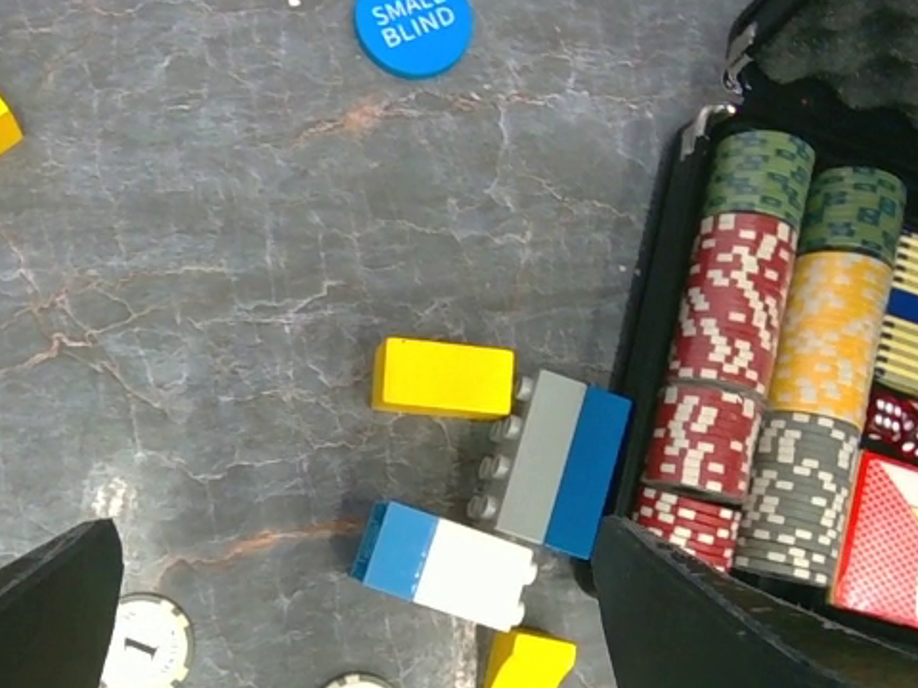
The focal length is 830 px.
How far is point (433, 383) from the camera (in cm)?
31.2
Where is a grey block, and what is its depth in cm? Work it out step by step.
Location: (519, 473)
Edges: (503, 534), (549, 374)
Apparent size = √((549 - 503)² + (534 - 374)²) = 166 px
Real size ≈ 6.3 cm
Depth = focal length × real size / apparent size = 830 × 6.3 / 166 = 31.5 cm
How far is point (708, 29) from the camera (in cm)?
37.3
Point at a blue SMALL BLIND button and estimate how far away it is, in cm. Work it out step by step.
Location: (412, 12)
Edges: (356, 26), (471, 26)
Apparent size = 471 - 356 = 115 px
Real size ≈ 4.9 cm
Depth = focal length × real size / apparent size = 830 × 4.9 / 115 = 35.4 cm
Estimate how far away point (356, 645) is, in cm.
32.4
